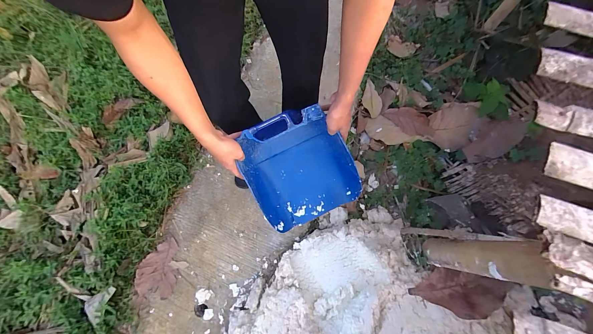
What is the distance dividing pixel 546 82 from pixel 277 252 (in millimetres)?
1302

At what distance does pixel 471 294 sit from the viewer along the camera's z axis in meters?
0.832

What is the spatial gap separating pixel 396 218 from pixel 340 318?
44.2 centimetres

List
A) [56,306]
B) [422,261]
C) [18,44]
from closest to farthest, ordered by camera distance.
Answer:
[422,261], [56,306], [18,44]

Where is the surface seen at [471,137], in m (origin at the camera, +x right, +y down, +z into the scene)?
(0.764, -0.130, 1.101)

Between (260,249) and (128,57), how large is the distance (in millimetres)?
853

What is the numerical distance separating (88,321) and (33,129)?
0.899 m

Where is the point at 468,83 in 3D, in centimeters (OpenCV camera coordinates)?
(77.1, -37.4, 113.3)

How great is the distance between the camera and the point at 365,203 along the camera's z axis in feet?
3.678

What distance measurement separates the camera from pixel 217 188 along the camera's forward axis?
113.6 cm

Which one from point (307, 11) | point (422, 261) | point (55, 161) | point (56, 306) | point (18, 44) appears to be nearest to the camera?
point (307, 11)

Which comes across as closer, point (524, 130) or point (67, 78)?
point (524, 130)

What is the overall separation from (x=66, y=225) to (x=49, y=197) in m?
0.153

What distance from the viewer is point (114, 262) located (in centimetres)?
97.6

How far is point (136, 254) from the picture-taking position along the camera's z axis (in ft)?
3.350

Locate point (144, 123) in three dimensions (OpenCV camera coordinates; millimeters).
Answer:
(-707, -203, 1175)

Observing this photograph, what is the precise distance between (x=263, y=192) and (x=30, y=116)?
126.5cm

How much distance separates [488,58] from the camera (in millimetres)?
1184

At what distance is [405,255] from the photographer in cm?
92.6

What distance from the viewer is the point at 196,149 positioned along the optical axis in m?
1.178

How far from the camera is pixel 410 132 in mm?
1124

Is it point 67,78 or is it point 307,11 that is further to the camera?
point 67,78

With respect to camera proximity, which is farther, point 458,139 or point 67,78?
point 67,78
